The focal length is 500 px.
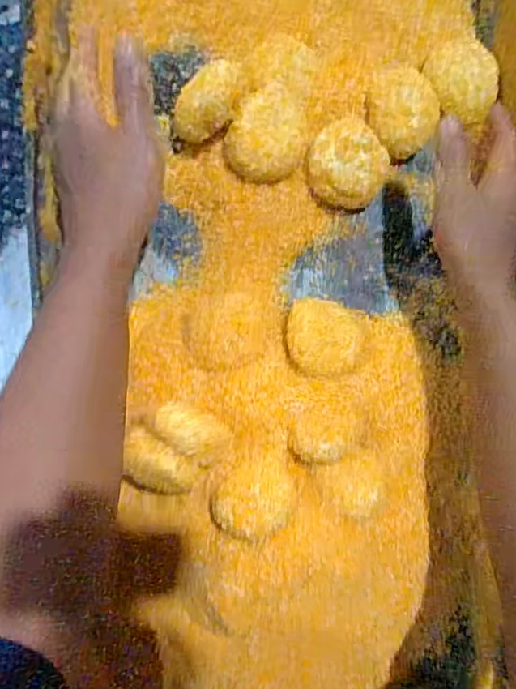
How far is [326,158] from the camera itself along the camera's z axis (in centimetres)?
43.5

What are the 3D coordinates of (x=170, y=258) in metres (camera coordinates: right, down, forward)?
(-0.071, -0.068, 0.459)

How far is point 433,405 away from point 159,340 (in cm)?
24.2

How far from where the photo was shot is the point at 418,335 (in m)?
0.448

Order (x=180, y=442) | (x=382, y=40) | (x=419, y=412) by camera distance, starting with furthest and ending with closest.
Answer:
(x=382, y=40), (x=419, y=412), (x=180, y=442)

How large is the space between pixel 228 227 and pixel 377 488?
252 mm

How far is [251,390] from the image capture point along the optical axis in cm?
40.8

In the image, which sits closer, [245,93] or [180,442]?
[180,442]

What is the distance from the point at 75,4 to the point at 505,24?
0.351 meters

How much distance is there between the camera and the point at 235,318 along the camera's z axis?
40.7 cm

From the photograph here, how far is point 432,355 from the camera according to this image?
443mm

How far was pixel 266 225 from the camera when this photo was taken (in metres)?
0.458

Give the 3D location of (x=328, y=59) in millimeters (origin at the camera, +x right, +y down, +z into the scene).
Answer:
(63, -229, 464)

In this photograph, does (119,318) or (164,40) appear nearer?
(119,318)

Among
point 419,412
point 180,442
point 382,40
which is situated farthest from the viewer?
point 382,40

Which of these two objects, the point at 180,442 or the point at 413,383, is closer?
the point at 180,442

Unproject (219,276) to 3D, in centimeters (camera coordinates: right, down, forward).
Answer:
(-3.0, -5.3, 45.4)

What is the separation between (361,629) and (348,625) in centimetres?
1.6

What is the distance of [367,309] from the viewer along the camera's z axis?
0.458 m

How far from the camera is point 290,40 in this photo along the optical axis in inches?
18.29

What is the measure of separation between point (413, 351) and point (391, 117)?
0.632 feet

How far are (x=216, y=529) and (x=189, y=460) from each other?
2.82 inches

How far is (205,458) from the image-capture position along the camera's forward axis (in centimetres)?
35.5
